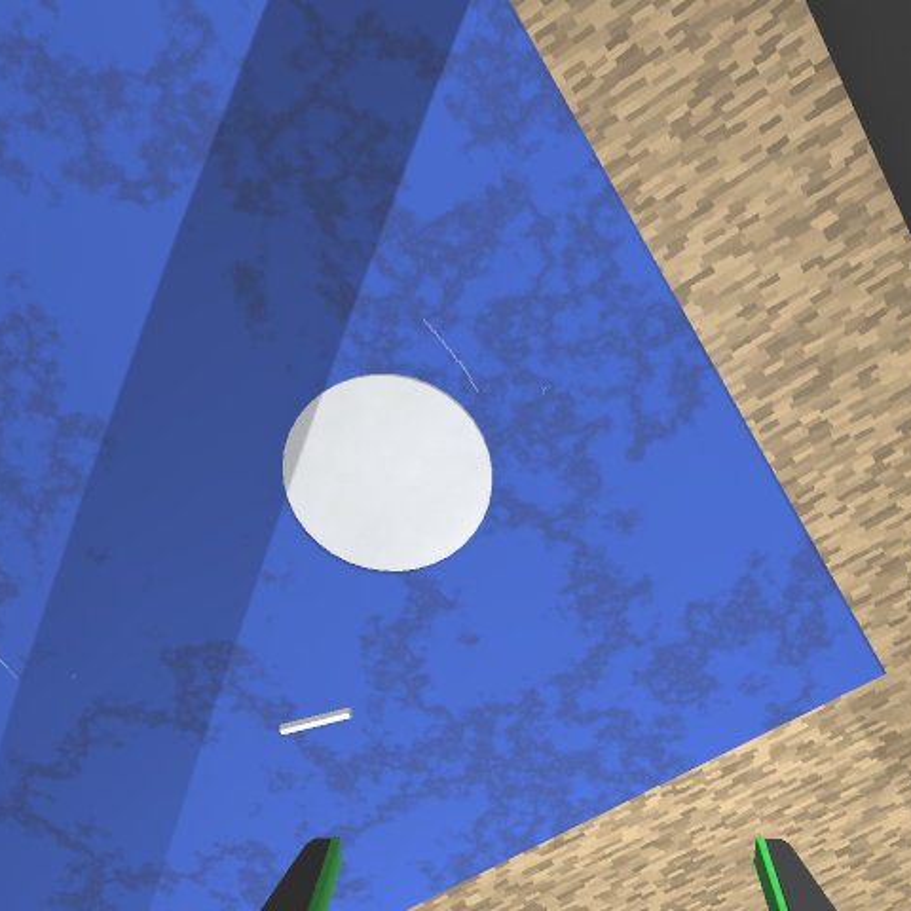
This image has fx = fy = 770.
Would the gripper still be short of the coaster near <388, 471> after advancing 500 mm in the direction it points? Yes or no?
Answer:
No.
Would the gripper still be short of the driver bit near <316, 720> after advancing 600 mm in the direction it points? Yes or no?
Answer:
No.
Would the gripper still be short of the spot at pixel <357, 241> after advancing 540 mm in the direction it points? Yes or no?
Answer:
No.
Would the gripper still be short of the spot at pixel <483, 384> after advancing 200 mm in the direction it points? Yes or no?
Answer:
Yes.
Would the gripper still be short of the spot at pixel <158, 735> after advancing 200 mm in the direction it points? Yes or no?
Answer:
Yes.
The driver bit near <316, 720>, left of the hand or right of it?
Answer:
Left.
